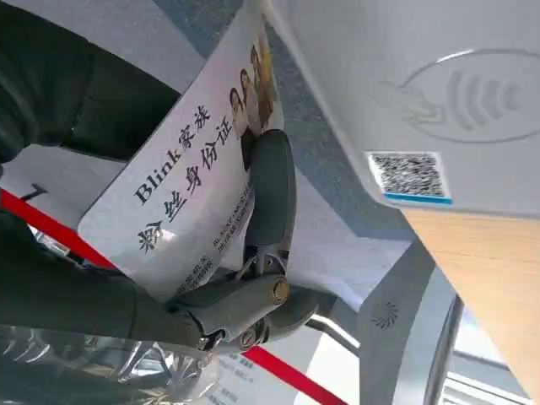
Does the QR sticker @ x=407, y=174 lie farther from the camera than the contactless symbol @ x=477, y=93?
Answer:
Yes.
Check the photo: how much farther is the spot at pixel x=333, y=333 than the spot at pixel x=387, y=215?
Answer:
147.3cm.
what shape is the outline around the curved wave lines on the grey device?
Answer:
an oval
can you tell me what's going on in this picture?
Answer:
a dark gripper is holding a light card printed with chinese text and a photo of people, near a grey device with a tap-to-scan symbol and a pale wood-look surface.
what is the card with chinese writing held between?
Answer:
the dark gripper's jaws
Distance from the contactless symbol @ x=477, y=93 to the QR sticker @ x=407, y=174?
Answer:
3.6cm.
